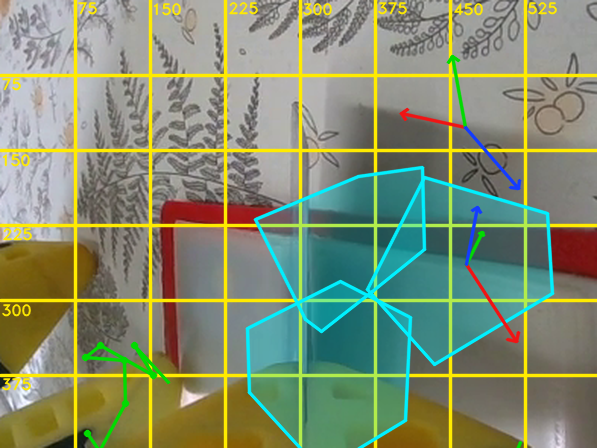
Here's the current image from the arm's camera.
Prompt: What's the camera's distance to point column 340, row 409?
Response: 7.7 centimeters

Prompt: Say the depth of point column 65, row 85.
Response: 28.8 centimeters

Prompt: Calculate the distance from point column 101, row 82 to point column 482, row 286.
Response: 20.3 centimeters

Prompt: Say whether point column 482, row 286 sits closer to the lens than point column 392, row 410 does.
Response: No

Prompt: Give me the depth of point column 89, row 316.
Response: 27.9 centimeters

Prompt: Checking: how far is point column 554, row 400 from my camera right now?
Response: 9.4 centimeters

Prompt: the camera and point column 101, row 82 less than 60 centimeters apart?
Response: Yes

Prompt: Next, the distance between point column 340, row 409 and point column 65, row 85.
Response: 26.0 centimeters

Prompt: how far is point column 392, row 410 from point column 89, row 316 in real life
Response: 23.1 centimeters

